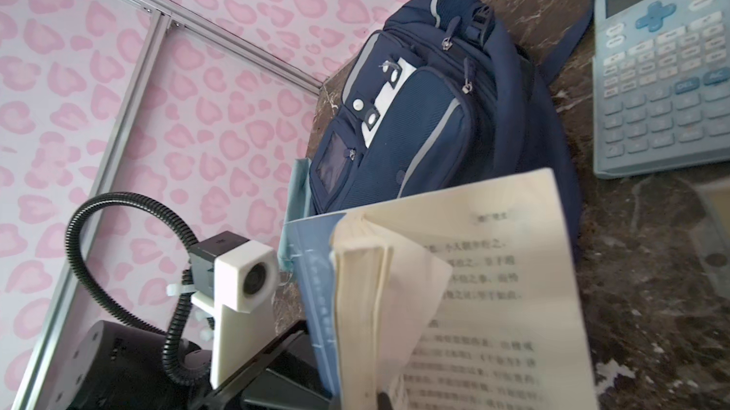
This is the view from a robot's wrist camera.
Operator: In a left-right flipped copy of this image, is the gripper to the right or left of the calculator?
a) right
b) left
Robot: a
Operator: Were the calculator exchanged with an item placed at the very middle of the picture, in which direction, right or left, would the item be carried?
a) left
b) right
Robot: b
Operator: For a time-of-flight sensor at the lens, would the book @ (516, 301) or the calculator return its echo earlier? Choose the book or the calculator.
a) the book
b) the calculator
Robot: a
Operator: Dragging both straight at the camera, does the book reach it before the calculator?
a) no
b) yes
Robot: b
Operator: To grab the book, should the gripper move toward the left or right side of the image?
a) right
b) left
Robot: a
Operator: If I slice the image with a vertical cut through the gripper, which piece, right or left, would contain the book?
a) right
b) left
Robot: a
